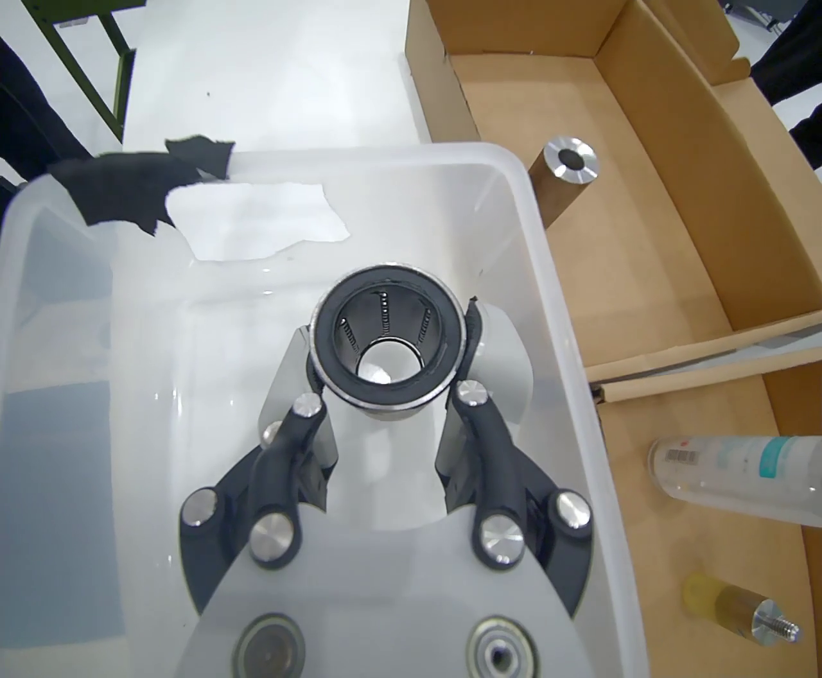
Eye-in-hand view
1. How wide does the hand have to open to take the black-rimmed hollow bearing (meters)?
That'd be about 0.051 m.
